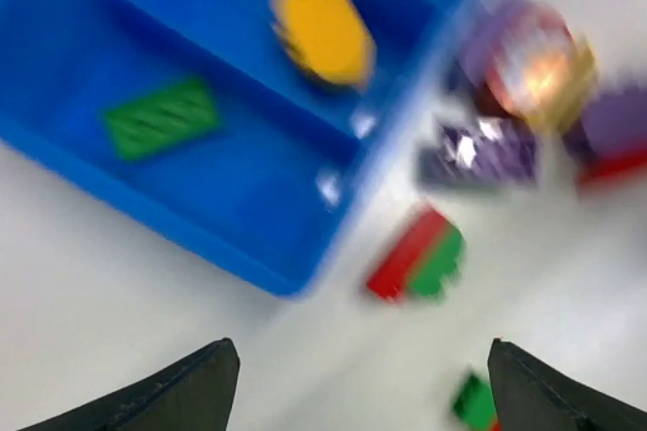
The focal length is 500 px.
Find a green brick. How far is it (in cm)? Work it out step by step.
Pixel: (178, 114)
Endpoints: (112, 139), (212, 100)
Apparent size = √((212 − 112)² + (139 − 100)²) = 107 px
Physical size ≈ 6.4 cm
Depth = focal length × physical size / apparent size = 500 × 6.4 / 107 = 29.9 cm
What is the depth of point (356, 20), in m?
0.281
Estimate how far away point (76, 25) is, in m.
0.270
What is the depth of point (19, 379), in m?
0.315
